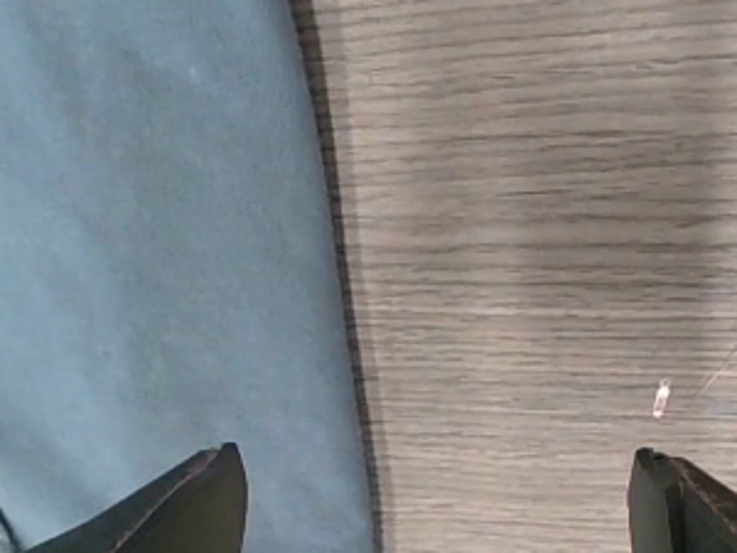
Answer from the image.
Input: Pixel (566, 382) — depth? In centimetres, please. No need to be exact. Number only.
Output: 20
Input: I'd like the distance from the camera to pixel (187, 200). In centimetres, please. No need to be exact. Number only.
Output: 21
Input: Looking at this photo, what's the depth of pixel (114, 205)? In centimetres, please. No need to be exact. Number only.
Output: 22
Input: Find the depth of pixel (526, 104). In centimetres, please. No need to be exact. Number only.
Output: 19
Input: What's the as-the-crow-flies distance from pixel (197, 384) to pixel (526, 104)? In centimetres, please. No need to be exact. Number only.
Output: 10
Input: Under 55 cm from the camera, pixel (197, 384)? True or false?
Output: true
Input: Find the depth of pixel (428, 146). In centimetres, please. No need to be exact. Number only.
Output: 20
